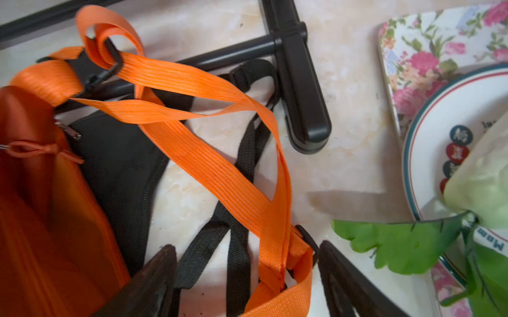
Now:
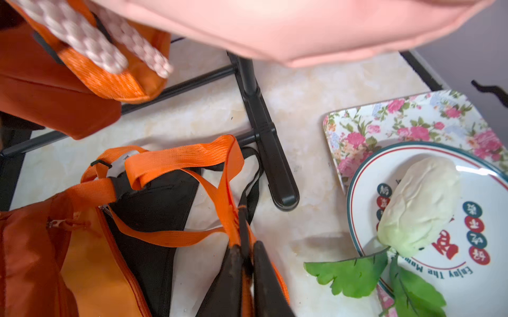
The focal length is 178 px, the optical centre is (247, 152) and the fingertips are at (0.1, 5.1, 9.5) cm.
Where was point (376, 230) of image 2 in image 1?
[441, 189]
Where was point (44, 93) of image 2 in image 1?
out of view
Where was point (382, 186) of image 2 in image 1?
[459, 129]
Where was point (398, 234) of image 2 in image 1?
[494, 193]
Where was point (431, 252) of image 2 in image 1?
out of view
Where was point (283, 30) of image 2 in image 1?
out of view
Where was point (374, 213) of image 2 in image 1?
[440, 166]
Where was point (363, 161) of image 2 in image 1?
[438, 90]
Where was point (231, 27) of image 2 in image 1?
out of view
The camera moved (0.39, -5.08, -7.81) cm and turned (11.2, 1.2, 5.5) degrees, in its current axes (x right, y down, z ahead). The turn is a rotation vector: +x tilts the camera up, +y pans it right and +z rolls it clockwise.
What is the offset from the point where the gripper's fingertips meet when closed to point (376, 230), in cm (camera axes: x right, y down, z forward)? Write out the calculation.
In image 1: (441, 189)
Lens distortion: small
Corrected for the turn = (441, 189) rotated by (-11.2, -1.2, -5.5) degrees = (447, 206)
Disparity in x = 447 - 376 = 71 px
Pixels from centre = 447 - 247 = 200 px
Depth = (focal length * move right - pixels from centre * move ahead) / disparity = (178 * 0.39 - 200 * (-7.81)) / 71 = (69.42 - (-1562)) / 71 = 1631.42 / 71 = 23.0 cm
Right of the camera ≈ 16.8 cm
Down from the camera ≈ 9.5 cm
From the fingertips = (right, down, depth) - fingertips = (16.8, 9.5, 23.0) - (0.1, 5.1, 9.5) = (16.7, 4.4, 13.5) cm
Would the fingertips close on that exact spot? no
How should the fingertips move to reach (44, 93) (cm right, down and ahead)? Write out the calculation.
In image 1: out of view, so can't triangulate
Estimated depth ≈ 11.9 cm
Right of the camera ≈ -13.6 cm
Down from the camera ≈ -3.7 cm
From the fingertips = (right, down, depth) - fingertips = (-13.6, -3.7, 11.9) - (0.1, 5.1, 9.5) = (-13.7, -8.8, 2.4) cm
Would the fingertips close on that exact spot? no
